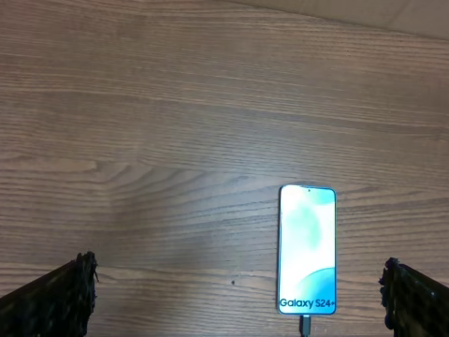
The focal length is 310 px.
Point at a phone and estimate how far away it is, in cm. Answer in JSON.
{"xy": [307, 291], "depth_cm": 37.2}
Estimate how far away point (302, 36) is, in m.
0.450
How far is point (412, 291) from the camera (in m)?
0.083
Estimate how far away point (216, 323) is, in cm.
35.6
